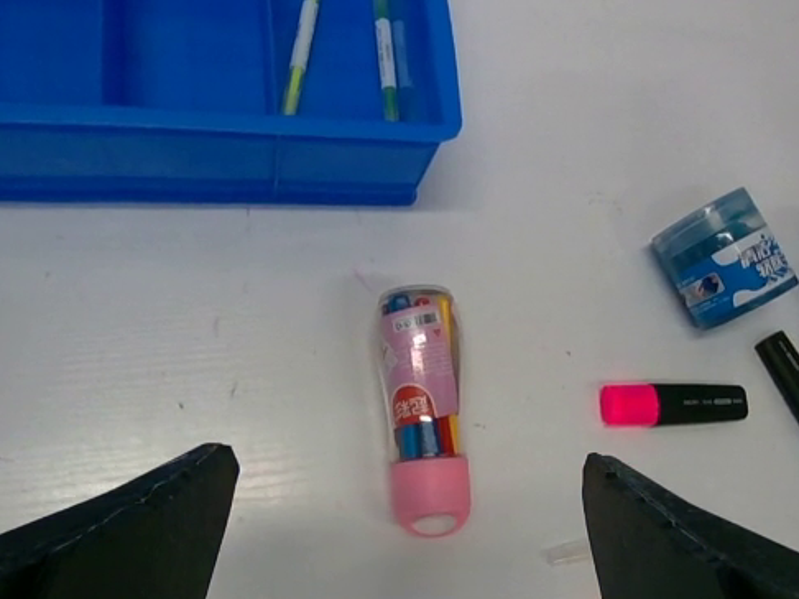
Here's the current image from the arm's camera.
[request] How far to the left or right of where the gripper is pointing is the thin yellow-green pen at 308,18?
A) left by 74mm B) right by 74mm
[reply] A) left by 74mm
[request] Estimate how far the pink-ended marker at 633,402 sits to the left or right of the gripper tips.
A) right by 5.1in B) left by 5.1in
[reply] A) right by 5.1in
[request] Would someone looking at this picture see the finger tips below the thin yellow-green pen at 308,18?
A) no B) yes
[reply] B) yes
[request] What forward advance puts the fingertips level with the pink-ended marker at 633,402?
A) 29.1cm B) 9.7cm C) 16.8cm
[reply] C) 16.8cm
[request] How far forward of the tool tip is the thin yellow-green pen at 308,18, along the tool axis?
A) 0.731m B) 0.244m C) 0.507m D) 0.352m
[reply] D) 0.352m
